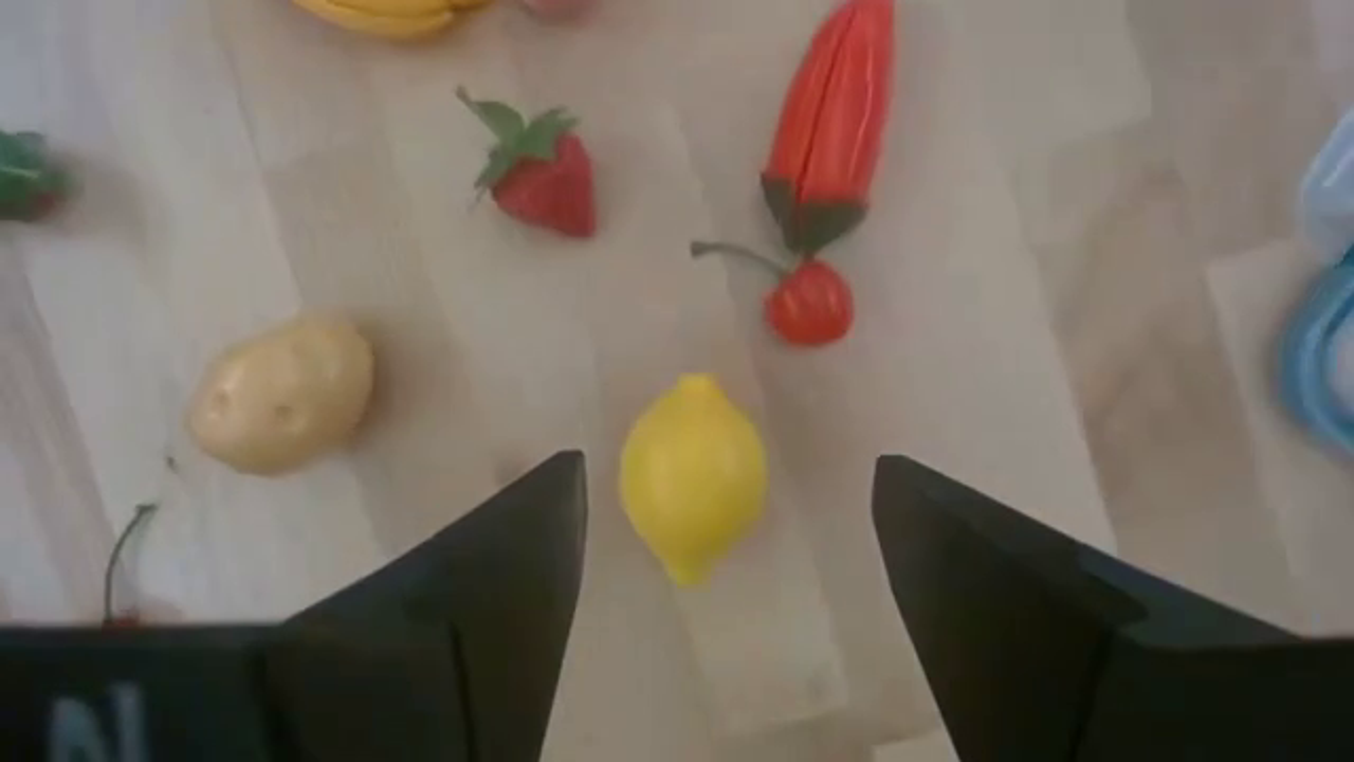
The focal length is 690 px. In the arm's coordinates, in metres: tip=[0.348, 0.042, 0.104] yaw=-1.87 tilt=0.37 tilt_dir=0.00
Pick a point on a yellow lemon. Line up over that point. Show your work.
Yellow lemon: at (692, 477)
Spot straight below the gripper: (748, 440)
Offset right in the image ≈ -0.015 m
Offset up in the image ≈ -0.009 m
Image right, in the arm's axes = (cos(yaw), sin(yaw)) = (cos(-1.87), sin(-1.87)) = (-0.295, -0.956)
Image up, in the arm's axes = (-sin(yaw), cos(yaw)) = (0.956, -0.295)
Move = offset right × image right + offset up × image up = -0.015 × (-0.295, -0.956) + (-0.009) × (0.956, -0.295) = (-0.004, 0.017) m
New position = tip + move = (0.348, 0.042) + (-0.004, 0.017) = (0.344, 0.059) m
Distance to move = √((-0.004)² + 0.017²) = 0.017 m
Already lined up (within 0.02 m)? 0.017 < 0.02, so yes
